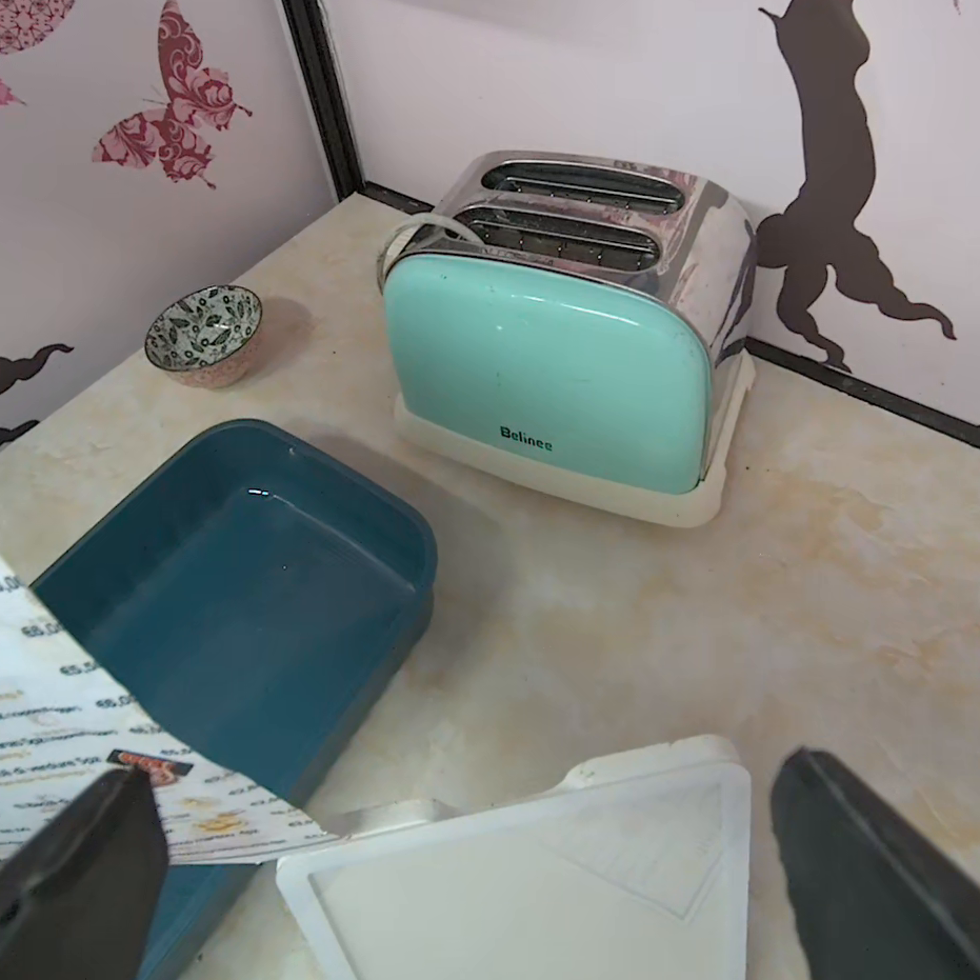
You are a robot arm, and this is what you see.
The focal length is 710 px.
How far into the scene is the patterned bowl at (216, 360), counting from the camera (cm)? That's 73 centimeters.
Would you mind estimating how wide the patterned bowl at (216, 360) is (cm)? Something like 10 centimeters.
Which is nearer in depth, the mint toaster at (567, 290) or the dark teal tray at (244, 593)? The mint toaster is closer.
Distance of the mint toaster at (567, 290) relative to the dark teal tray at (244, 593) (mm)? 331 millimeters
